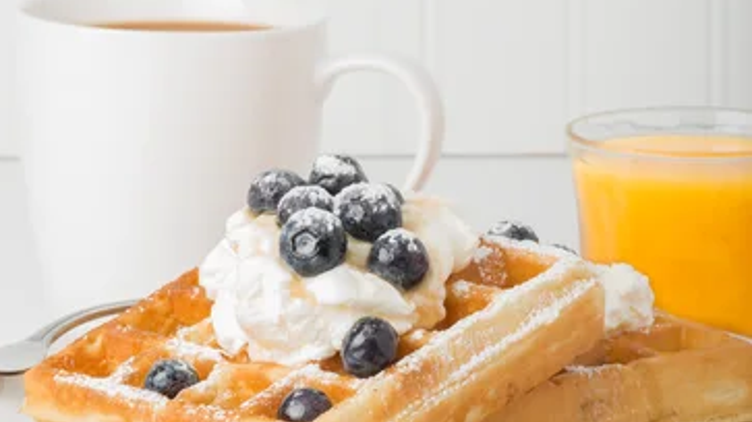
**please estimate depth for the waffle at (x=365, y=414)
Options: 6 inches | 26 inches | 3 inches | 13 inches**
26 inches

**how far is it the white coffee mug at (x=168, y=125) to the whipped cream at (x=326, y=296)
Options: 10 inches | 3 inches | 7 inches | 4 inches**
7 inches

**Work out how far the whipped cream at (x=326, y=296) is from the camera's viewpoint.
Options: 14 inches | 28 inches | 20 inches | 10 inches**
28 inches

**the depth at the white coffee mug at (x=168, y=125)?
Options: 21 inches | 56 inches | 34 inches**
34 inches

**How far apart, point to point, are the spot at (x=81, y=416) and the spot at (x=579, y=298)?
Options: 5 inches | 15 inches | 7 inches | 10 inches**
5 inches

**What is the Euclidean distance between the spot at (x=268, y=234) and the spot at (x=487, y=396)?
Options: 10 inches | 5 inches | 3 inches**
3 inches

